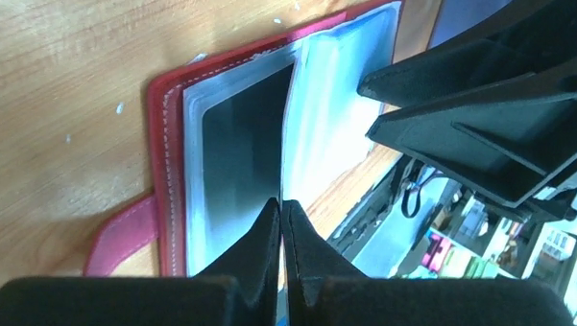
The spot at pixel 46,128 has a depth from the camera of 9.4 centimeters.
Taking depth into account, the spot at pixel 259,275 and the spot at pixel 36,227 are 6.5 centimeters apart.
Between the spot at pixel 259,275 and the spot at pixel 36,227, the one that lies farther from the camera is the spot at pixel 36,227.
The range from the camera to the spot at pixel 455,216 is 500.7 centimeters.
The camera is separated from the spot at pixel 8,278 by 10.6 centimeters.
